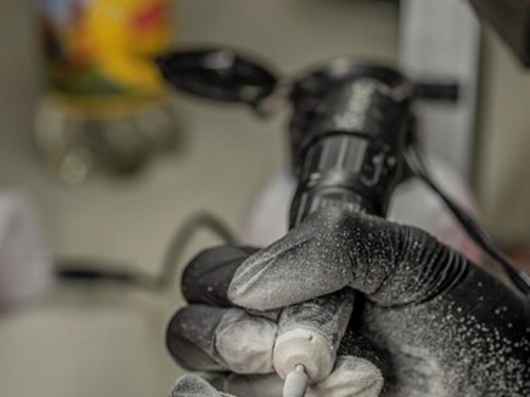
### Need to know how much deeper pixel [487, 0] is than pixel [338, 231]. Answer in m.
0.108m

### pixel [277, 308] vs pixel [378, 89], which is further away
pixel [378, 89]

### depth of the black electric device
Answer in m.
0.601m

### How far would I have to move to get from pixel [277, 308] to the black electric device seen at [323, 164] in a straight line, in m?
0.104m

